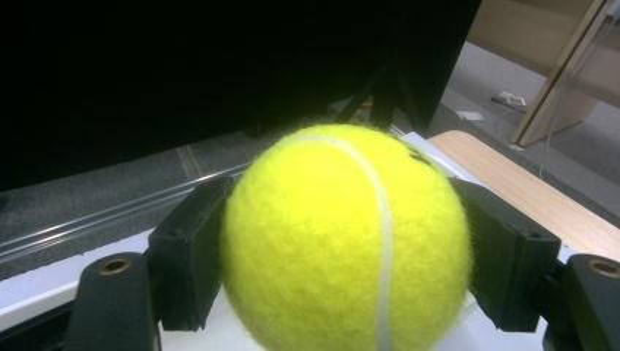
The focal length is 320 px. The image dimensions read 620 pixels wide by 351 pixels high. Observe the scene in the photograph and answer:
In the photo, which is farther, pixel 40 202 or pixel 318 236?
pixel 40 202

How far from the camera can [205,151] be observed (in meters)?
1.39

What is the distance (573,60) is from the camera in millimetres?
1255

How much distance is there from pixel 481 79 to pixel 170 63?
75.47 inches

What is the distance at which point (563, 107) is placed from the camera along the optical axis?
1.49 meters

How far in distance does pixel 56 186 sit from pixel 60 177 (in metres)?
0.12

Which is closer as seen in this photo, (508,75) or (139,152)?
(139,152)

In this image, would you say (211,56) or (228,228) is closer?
(228,228)

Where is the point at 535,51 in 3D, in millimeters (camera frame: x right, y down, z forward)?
(974, -531, 1357)

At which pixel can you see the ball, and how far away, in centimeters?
[322,220], 6.6 centimeters

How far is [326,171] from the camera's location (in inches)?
2.78

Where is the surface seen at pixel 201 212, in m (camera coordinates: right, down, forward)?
(-0.026, 0.009, 0.078)

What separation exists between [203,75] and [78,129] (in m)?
0.45

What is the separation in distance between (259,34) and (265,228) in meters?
1.15

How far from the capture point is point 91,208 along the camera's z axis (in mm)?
1145

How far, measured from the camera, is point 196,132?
4.121 feet

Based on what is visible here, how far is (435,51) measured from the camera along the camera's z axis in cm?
120.4

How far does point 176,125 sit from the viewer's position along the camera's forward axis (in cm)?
119.0
